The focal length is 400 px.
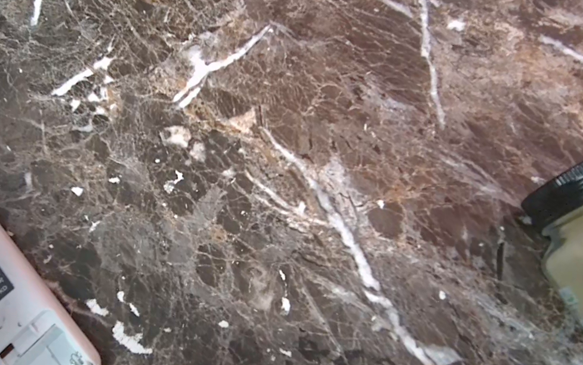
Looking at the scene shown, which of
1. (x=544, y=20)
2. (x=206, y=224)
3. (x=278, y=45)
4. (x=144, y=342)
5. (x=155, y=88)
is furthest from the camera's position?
(x=544, y=20)

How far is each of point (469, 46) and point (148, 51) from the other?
0.174 m

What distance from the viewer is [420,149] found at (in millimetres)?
223

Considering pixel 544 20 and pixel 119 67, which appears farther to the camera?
pixel 544 20

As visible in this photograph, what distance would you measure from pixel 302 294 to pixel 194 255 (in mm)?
52

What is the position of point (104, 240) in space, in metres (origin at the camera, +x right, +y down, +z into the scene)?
(-0.092, 0.026, 0.182)

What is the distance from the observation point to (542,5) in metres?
0.272

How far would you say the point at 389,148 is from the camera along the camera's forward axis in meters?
0.222

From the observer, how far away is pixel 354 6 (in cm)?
26.3

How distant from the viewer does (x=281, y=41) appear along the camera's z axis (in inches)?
9.76

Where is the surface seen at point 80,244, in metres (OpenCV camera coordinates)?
(-0.104, 0.028, 0.180)

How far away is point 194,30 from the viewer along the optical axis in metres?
0.247

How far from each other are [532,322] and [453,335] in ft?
0.107

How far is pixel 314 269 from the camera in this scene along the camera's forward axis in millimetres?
188

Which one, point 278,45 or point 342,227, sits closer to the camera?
point 342,227

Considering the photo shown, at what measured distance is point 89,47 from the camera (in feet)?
0.773

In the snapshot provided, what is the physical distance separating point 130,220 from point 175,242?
2.6 cm

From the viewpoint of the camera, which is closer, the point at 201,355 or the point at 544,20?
the point at 201,355

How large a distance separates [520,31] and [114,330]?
254 mm

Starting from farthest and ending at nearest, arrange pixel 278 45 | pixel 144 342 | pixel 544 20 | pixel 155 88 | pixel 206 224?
pixel 544 20 → pixel 278 45 → pixel 155 88 → pixel 206 224 → pixel 144 342

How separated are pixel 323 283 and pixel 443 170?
8.0cm

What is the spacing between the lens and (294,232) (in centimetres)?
19.6

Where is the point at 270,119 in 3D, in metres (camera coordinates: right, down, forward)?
(-0.013, -0.030, 0.224)
